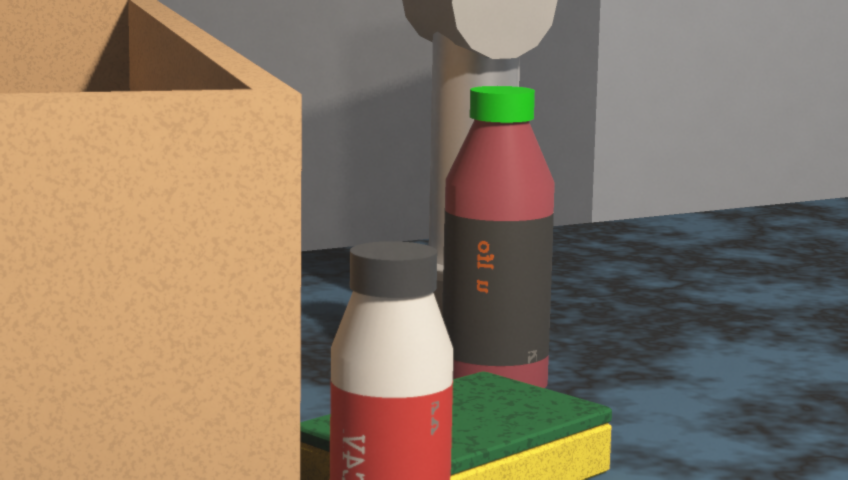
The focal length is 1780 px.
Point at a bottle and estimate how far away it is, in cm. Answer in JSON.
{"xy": [391, 370], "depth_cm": 59.8}
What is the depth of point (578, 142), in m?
2.183
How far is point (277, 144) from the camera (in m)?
0.580
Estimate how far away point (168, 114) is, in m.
0.569
